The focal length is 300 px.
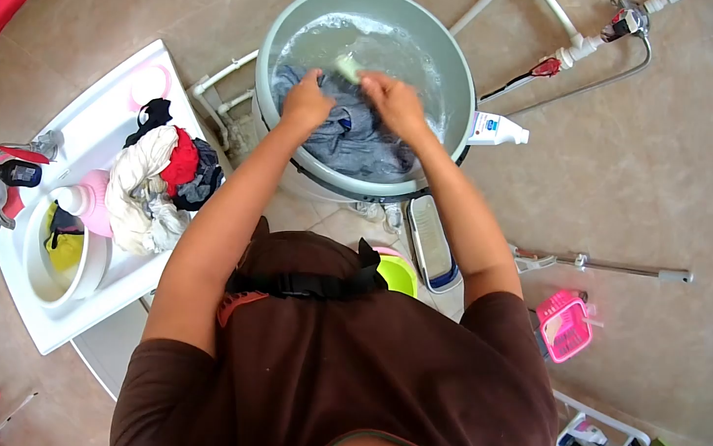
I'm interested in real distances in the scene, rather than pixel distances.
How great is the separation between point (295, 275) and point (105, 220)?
0.444m

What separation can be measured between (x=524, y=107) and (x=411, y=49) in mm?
472

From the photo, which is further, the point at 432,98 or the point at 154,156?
the point at 432,98

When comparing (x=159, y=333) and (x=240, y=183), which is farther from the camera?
(x=240, y=183)

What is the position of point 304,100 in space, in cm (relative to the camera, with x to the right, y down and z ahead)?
(-7.0, -16.9, 38.8)

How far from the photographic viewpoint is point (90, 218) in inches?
17.75

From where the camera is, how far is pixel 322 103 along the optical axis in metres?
0.402

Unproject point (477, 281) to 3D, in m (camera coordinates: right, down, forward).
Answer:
(0.172, 0.085, 0.399)

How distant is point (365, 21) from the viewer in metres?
0.540

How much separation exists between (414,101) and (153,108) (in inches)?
20.59

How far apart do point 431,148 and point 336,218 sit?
3.501 ft

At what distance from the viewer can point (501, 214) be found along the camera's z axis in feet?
4.003

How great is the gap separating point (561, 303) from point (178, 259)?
120.5 centimetres

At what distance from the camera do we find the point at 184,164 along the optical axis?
50.8 cm

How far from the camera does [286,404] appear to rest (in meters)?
0.205

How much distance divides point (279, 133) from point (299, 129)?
0.092 ft

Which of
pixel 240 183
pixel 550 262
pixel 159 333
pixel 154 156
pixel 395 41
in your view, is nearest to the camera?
pixel 159 333

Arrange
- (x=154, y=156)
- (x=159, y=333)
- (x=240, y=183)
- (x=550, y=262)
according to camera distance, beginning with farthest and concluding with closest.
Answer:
(x=550, y=262)
(x=154, y=156)
(x=240, y=183)
(x=159, y=333)

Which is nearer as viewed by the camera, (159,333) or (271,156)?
(159,333)

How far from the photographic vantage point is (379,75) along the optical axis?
1.396ft

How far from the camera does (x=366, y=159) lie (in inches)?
21.23

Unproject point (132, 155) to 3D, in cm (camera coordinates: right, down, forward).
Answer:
(-41.7, -11.7, 43.8)

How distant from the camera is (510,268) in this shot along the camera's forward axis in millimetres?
377
